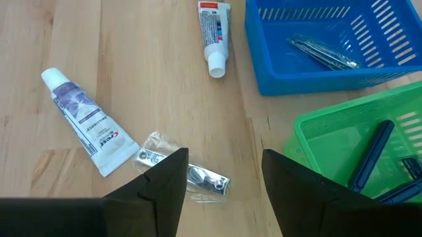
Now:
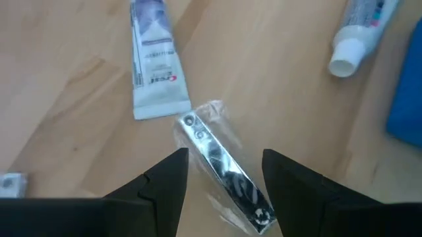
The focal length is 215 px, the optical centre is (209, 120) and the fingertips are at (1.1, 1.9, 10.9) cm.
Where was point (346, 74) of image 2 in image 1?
[222, 74]
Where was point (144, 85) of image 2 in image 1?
[97, 150]
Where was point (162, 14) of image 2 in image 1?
[83, 95]
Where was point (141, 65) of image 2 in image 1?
[87, 138]
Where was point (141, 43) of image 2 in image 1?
[78, 122]
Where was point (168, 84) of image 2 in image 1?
[114, 140]
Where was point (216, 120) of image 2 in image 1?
[161, 145]
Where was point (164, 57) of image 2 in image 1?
[101, 123]
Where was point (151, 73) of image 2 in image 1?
[98, 139]
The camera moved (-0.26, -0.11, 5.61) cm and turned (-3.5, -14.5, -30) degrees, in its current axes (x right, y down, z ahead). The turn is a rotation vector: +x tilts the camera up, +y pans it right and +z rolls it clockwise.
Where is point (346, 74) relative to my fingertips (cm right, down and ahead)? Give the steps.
Same point in image 1: (222, 74)
Lens distortion: small
Without the rotation = (222, 74) rotated by (3.5, 14.5, 30) degrees = (304, 86)
Parallax in x = 304 - 346 = -42 px
Pixels from centre = 304 - 209 = 95 px
Depth = (focal length * move right - pixels from centre * move ahead) / parallax = (215 * (-0.26) - 95 * 5.61) / (-42) = (-55.9 - 532.95) / (-42) = -588.85 / (-42) = 14.0 cm
Right of the camera = (x - centre x) * depth / focal length = (346 - 209) * 14.0 / 215 = 8.9 cm
Down from the camera = (y - centre y) * depth / focal length = (74 - 120) * 14.0 / 215 = -3.0 cm
From the fingertips = (right, down, depth) - fingertips = (8.9, -3.0, 14.0) - (1.1, 1.9, 10.9) = (7.8, -4.9, 3.1) cm
Would the fingertips close on that exact spot? no
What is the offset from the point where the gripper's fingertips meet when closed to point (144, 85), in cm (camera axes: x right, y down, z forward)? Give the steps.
Same point in image 1: (97, 150)
Lens distortion: small
Without the rotation = (97, 150) rotated by (3.5, 14.5, 30) degrees = (160, 94)
Parallax in x = 160 - 144 = 16 px
Pixels from centre = 160 - 209 = -49 px
Depth = (focal length * move right - pixels from centre * move ahead) / parallax = (215 * (-0.26) - (-49) * 5.61) / 16 = (-55.9 - (-274.89)) / 16 = 218.99 / 16 = 13.7 cm
Right of the camera = (x - centre x) * depth / focal length = (144 - 209) * 13.7 / 215 = -4.1 cm
Down from the camera = (y - centre y) * depth / focal length = (85 - 120) * 13.7 / 215 = -2.2 cm
From the fingertips = (right, down, depth) - fingertips = (-4.1, -2.2, 13.7) - (1.1, 1.9, 10.9) = (-5.2, -4.1, 2.8) cm
Would the fingertips close on that exact spot? no
